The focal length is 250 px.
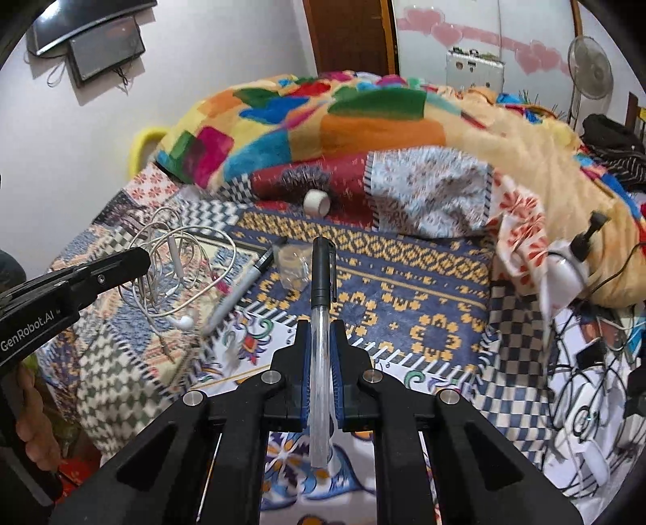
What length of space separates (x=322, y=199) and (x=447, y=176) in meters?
0.165

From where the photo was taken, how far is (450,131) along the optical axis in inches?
10.36

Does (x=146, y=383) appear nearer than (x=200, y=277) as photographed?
Yes

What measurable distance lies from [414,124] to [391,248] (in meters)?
0.203

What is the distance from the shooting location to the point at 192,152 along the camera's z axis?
1.735ft

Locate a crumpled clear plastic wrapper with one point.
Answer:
(293, 265)

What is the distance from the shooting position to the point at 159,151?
0.592m

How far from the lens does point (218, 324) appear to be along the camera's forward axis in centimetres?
21.4

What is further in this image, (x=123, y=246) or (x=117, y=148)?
(x=117, y=148)

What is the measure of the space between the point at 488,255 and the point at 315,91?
664 mm

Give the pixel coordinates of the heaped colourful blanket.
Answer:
(323, 121)

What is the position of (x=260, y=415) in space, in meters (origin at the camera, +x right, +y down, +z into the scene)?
(-0.016, 0.042, 0.060)

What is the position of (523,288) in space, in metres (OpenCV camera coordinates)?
(0.193, 0.019, 0.170)

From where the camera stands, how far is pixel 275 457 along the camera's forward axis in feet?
0.452

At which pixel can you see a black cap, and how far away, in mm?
(321,277), 141 mm

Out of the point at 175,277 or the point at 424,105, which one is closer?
the point at 175,277

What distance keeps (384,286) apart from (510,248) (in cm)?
14.0

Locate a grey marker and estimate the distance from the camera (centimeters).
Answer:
(238, 291), 22.7 centimeters

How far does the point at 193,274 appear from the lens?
264 millimetres

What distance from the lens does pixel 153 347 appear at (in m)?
0.212

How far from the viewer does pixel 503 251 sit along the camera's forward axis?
195mm
